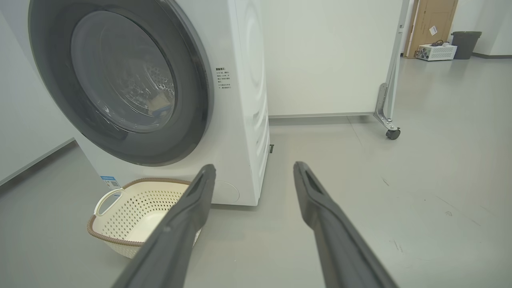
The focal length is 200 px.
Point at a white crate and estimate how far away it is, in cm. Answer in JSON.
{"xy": [435, 52], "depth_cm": 230.6}
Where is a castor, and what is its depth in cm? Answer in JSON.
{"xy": [393, 133], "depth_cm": 96.4}
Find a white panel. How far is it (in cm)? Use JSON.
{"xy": [328, 60], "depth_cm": 99.3}
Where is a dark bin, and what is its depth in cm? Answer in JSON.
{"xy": [466, 39], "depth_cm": 230.3}
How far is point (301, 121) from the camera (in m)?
1.250
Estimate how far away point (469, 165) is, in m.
0.758
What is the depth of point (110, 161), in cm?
66.0
